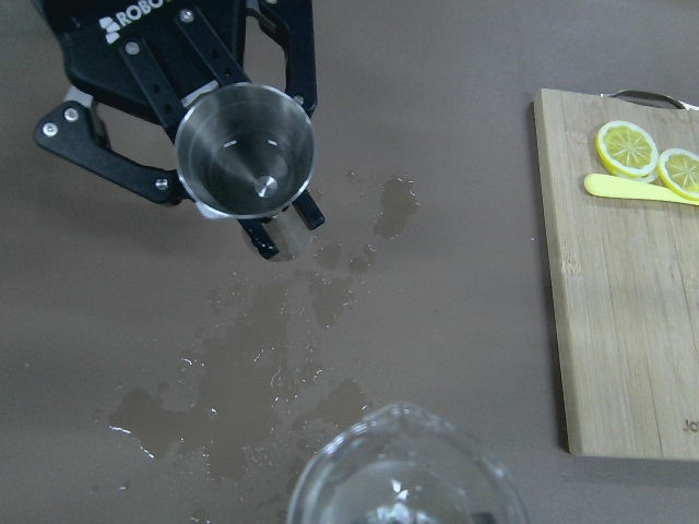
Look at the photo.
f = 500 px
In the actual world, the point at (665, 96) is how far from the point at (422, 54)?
255 millimeters.
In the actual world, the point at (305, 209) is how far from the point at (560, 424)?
281 millimeters.
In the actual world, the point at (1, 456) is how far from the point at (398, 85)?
431 millimeters.
